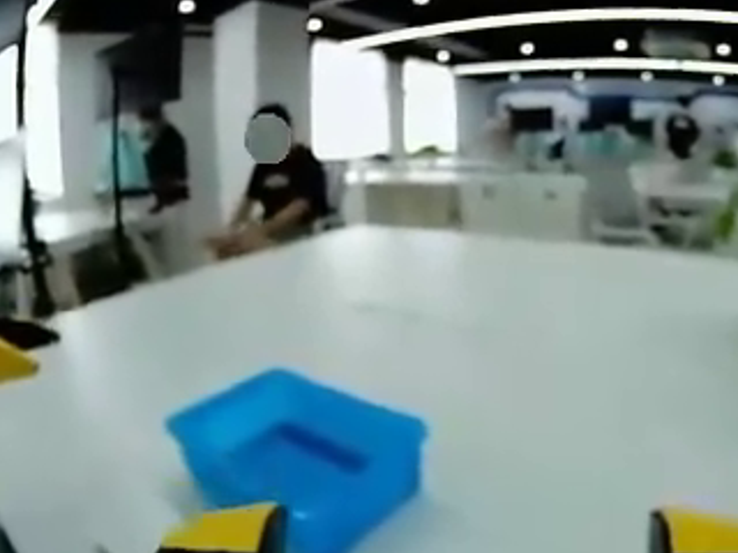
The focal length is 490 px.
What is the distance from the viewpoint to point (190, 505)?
0.33 metres

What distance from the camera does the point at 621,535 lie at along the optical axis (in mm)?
253

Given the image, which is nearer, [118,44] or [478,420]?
[478,420]

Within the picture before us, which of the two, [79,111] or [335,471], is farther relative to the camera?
[79,111]

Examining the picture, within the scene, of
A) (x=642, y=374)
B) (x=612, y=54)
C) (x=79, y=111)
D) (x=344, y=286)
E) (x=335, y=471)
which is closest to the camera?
(x=335, y=471)

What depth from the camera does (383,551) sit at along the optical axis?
0.904 ft

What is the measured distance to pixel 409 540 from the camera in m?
0.28

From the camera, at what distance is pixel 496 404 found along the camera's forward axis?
442 mm

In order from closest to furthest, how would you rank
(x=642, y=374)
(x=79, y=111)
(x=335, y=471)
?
(x=335, y=471) < (x=642, y=374) < (x=79, y=111)

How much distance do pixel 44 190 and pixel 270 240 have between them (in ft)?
8.71

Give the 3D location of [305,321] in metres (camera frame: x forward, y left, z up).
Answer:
(0.698, 0.092, -0.064)

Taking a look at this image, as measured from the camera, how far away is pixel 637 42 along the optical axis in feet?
13.53

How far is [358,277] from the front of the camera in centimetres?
90.6

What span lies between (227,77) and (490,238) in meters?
3.47

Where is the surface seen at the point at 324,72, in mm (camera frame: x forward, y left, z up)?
(4746, 527, 2090)

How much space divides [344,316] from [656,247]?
4.969 ft

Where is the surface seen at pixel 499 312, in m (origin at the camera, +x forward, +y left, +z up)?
(0.685, -0.187, -0.052)

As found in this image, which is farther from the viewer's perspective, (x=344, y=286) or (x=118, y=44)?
(x=118, y=44)

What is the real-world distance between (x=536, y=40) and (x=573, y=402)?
17.349 feet

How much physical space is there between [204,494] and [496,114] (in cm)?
527.0

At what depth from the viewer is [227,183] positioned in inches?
162.89

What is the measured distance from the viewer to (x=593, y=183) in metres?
1.89

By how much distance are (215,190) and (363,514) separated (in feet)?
15.14
